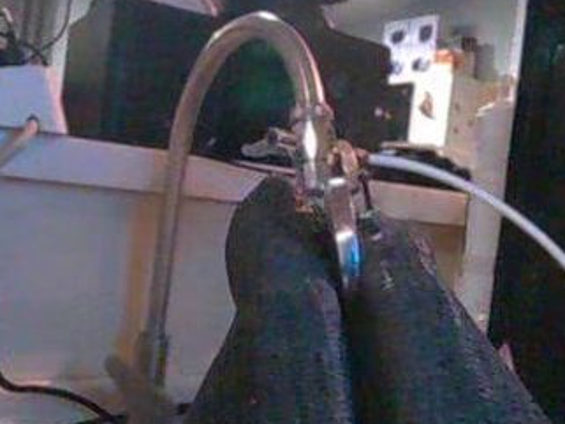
pixel (145,343) depth value: 54.8cm
line length pixel (145,343) to pixel (261,203): 47.3cm
depth to pixel (530,315): 61.1cm
